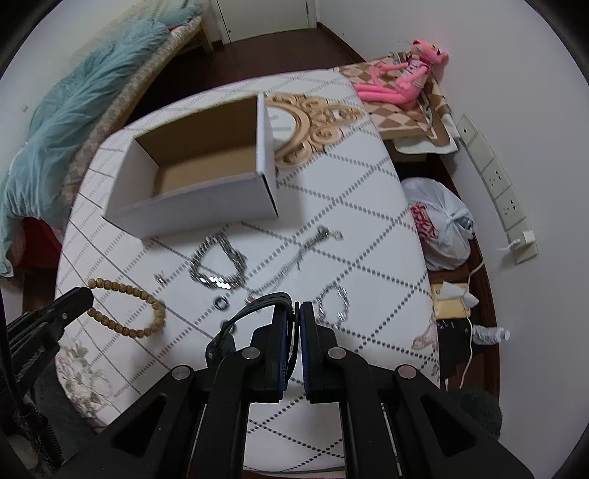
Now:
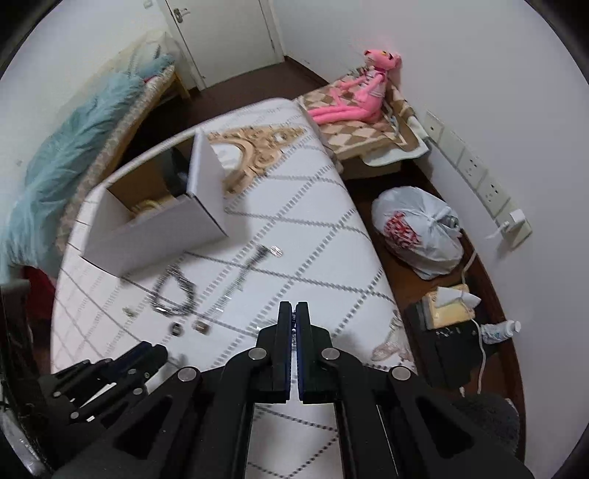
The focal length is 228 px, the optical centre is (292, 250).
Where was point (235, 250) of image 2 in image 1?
[294, 226]
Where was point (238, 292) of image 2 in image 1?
[296, 270]
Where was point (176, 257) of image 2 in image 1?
[218, 226]
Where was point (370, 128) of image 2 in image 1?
[404, 115]
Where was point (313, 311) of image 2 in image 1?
[369, 299]
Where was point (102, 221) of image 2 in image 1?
[131, 175]
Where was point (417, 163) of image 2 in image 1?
[442, 158]
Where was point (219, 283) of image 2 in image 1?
[274, 259]
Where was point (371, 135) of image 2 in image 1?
[405, 122]
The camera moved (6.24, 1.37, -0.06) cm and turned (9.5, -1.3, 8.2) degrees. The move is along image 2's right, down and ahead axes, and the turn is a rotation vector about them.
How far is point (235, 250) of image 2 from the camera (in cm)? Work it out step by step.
Match in image 1: (294, 226)
Lens distortion: small
Corrected for the turn = (294, 226) rotated by (-9.5, 1.3, -8.2) degrees = (298, 263)
Shift in x = 298 - 235 = 63 px
Pixels from centre = 298 - 292 = 6 px
Depth = (focal length · move right - pixels from centre · move ahead) / shift = (228 · 6.24 - 6 · (-0.06)) / 63 = (1422.72 - (-0.36)) / 63 = 1423.08 / 63 = 22.6 cm
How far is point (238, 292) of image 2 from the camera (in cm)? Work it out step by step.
Match in image 1: (296, 270)
Lens distortion: small
Corrected for the turn = (296, 270) rotated by (-9.5, 1.3, -8.2) degrees = (307, 308)
Shift in x = 307 - 238 = 69 px
Pixels from centre = 307 - 292 = 15 px
Depth = (focal length · move right - pixels from centre · move ahead) / shift = (228 · 6.24 - 15 · (-0.06)) / 69 = (1422.72 - (-0.9)) / 69 = 1423.62 / 69 = 20.6 cm
